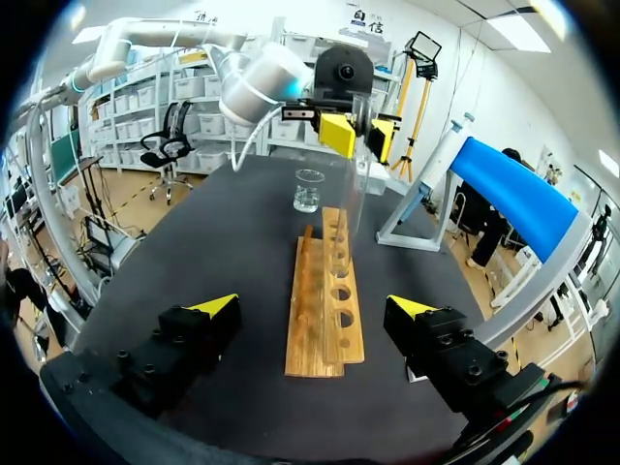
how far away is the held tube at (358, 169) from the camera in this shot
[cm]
It's 14.9 centimeters away.

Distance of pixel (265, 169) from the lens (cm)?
Approximately 64.4 centimeters.

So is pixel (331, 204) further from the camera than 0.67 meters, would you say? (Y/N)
N

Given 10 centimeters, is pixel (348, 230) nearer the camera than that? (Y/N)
N

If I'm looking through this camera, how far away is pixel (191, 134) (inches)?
About 70.2 inches from the camera.

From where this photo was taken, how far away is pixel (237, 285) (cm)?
That's 28.3 centimeters.

